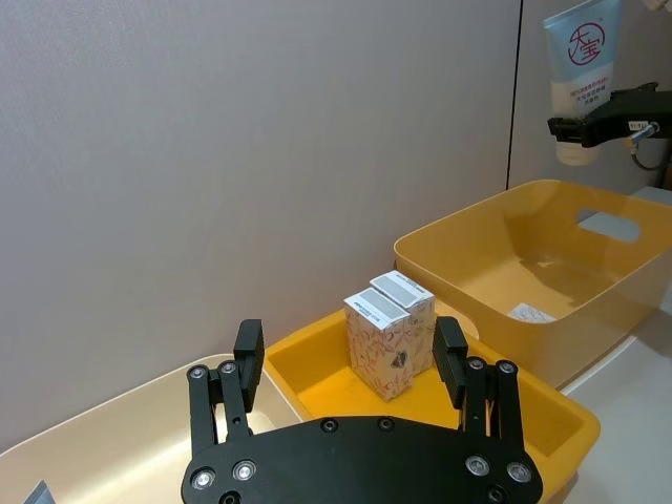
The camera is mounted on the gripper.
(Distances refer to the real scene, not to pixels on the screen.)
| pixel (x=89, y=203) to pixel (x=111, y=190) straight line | 1.8 cm |
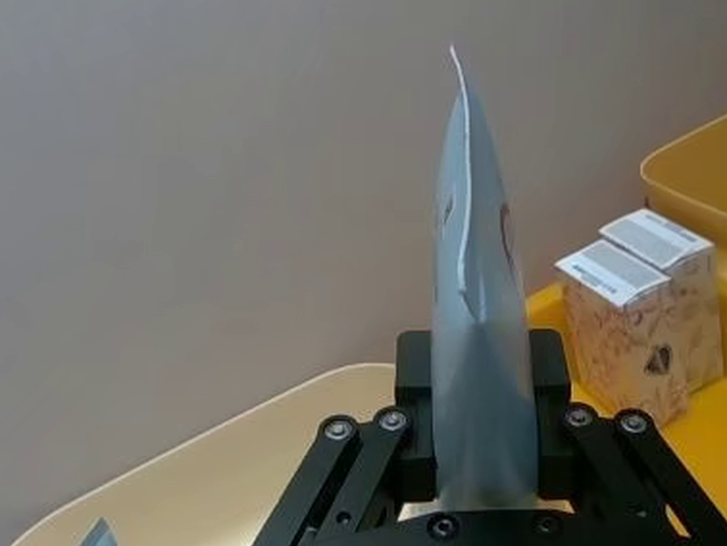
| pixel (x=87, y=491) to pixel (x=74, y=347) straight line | 8.9 cm |
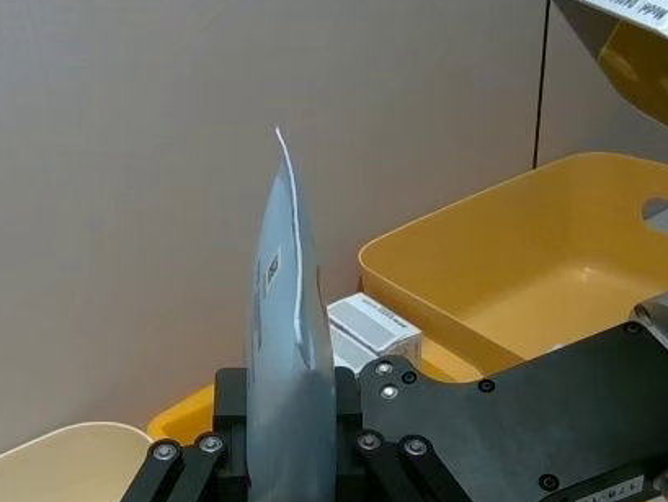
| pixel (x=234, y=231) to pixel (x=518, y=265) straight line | 30.6 cm |
